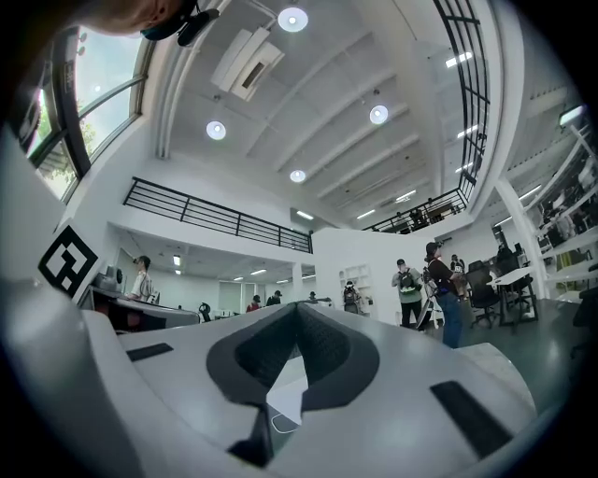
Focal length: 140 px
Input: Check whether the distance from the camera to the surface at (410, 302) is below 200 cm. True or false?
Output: False
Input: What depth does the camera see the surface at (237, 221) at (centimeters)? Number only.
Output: 371.9
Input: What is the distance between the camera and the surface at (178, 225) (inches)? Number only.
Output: 100.2
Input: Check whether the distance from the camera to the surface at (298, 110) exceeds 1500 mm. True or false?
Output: True
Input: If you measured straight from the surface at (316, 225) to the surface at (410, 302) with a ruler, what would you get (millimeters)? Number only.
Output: 6093
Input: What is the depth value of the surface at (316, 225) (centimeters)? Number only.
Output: 794.5
